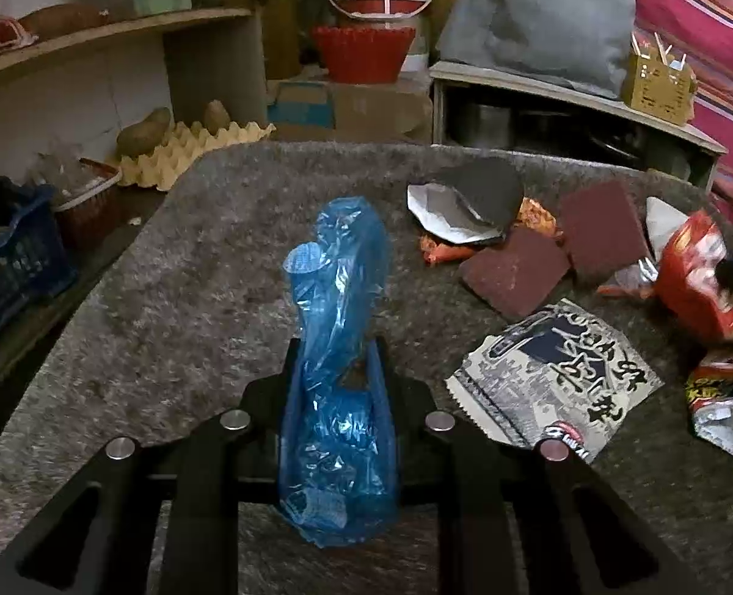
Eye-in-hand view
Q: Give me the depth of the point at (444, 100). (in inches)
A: 29.8 inches
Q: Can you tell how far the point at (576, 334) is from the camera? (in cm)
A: 19.3 centimetres
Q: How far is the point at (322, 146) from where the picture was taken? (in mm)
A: 416 millimetres
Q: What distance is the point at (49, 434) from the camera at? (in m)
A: 0.146 metres
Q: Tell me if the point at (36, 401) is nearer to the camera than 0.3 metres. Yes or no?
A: yes
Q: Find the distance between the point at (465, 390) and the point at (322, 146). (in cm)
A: 33.6 centimetres
